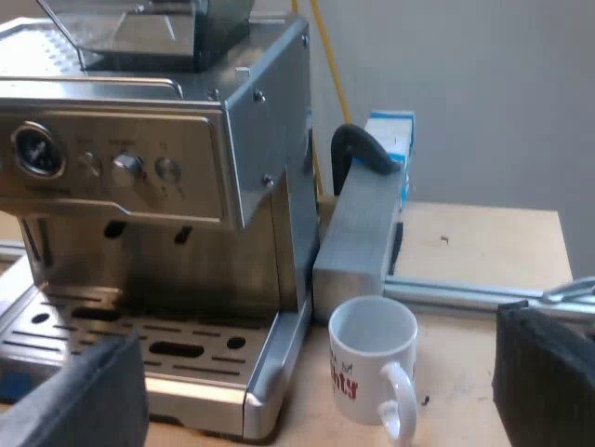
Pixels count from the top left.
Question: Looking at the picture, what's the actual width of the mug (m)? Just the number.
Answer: 0.076

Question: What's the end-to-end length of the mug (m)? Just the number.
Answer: 0.118

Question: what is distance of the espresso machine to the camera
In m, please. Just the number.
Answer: 0.416

